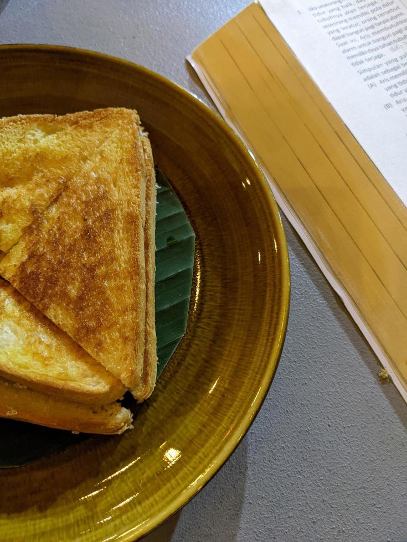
[INFO] distance camera to the bread slice near (x=149, y=280) (centimeters): 20.8
